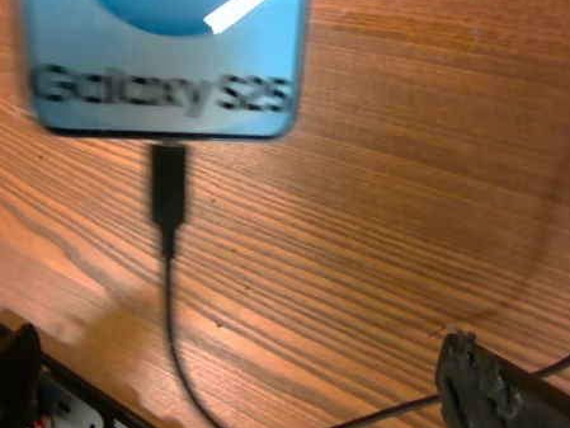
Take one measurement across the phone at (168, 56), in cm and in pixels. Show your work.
Actual size ≈ 6.3 cm
Opposite edges: (26, 56), (301, 56)
Size in the image = 301 − 26 = 275 px
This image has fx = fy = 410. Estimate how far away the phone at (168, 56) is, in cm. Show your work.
Distance = focal length × actual size ÷ size in the image = 410 × 6.3 ÷ 275 = 9.4 cm
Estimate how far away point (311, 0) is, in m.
0.303
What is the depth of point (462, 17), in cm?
26.2
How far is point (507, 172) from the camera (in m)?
0.250
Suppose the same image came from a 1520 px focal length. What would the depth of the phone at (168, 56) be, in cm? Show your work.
Distance = focal length × actual size ÷ size in the image = 1520 × 6.3 ÷ 275 = 34.8 cm
